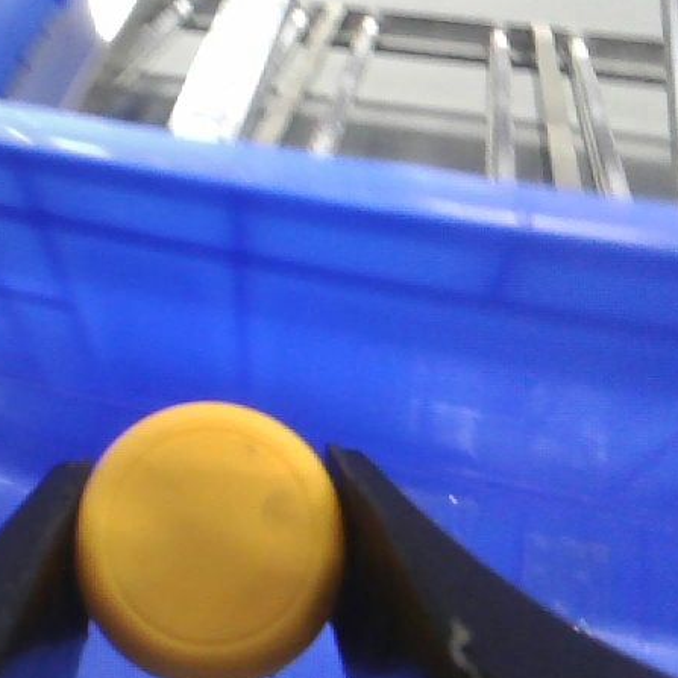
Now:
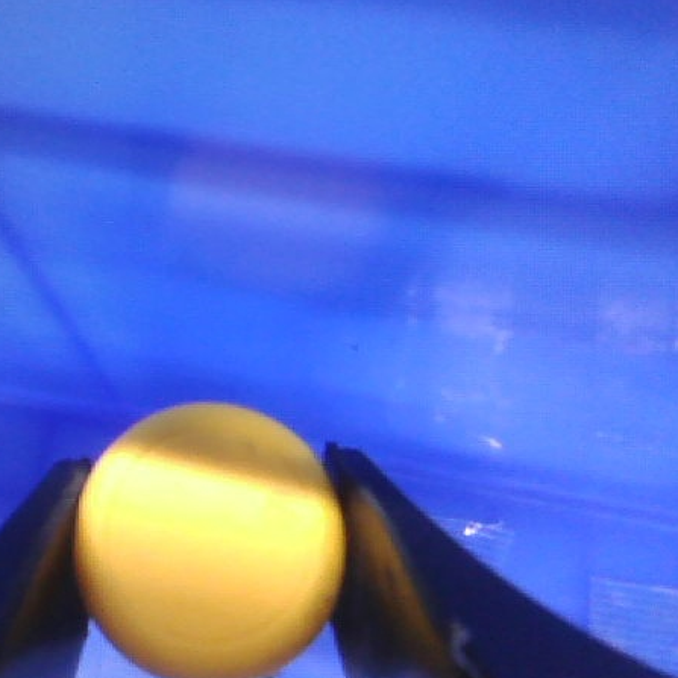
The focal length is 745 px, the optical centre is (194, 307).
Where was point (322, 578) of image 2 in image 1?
moved
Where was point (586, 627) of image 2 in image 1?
[521, 559]
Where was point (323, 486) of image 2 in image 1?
moved
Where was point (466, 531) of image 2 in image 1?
[450, 503]
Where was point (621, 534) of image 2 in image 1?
[543, 509]
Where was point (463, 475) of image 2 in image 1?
[448, 469]
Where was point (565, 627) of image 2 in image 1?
on the gripper
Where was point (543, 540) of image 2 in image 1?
[496, 510]
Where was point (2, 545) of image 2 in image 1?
on the gripper
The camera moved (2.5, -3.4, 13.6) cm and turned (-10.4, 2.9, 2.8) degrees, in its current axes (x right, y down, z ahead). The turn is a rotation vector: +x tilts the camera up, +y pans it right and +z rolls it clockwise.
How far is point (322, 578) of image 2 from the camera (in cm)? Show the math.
Same point in image 1: it moved, so can't triangulate
Depth by eye ≈ 10.4 cm
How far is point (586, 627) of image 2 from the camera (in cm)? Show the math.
Same point in image 1: (521, 559)
Lens distortion: small
Corrected for the turn = (521, 559) rotated by (10.4, -2.9, -2.8) degrees = (473, 398)
Parallax in y = 398 - 627 = -229 px
Pixels from centre = 398 - 307 = 91 px
Depth = (focal length × move down - pixels from centre × move ahead) / parallax = (745 × (-3.4) - 91 × 13.6) / (-229) = (-2533 - 1237.6) / (-229) = -3770.6 / (-229) = 16.5 cm
